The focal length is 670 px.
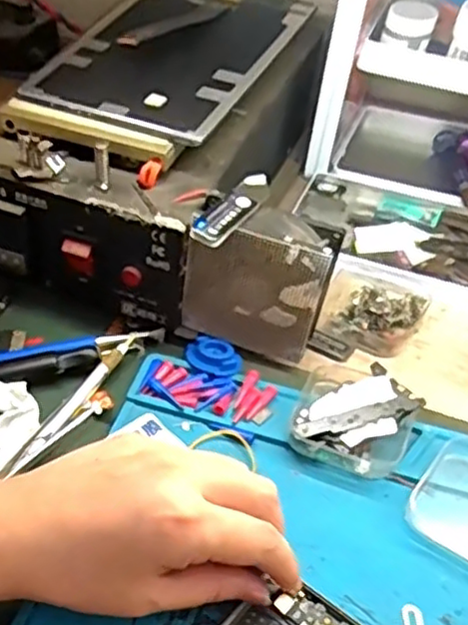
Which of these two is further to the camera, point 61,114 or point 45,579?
point 61,114

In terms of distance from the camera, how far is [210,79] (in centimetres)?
45.9

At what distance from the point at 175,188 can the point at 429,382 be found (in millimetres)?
193

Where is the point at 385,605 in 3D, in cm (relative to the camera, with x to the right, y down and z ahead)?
(7.5, 14.3, 32.2)

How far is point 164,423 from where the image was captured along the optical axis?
0.393 m

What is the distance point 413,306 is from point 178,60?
0.693 ft

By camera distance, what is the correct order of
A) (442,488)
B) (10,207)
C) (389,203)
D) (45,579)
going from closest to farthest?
(45,579) < (442,488) < (10,207) < (389,203)

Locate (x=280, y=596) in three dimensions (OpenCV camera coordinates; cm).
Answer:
(2.4, 13.7, 31.4)

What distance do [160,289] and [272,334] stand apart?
76 millimetres

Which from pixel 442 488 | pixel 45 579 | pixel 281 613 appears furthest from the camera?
pixel 442 488

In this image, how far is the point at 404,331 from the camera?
0.466 metres

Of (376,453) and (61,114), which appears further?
(61,114)

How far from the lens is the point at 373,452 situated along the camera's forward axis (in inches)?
14.88

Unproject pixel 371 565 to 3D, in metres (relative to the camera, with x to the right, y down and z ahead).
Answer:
(0.071, 0.129, 0.339)

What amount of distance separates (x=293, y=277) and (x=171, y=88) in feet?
0.443

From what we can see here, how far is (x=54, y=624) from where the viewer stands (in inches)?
11.57

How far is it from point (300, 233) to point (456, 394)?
14.1 centimetres

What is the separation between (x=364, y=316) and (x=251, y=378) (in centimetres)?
9.2

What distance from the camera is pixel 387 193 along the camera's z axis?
22.91 inches

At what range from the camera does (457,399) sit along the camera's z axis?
0.431 m

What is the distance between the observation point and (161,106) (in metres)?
0.437

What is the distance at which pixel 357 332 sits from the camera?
46.0 cm
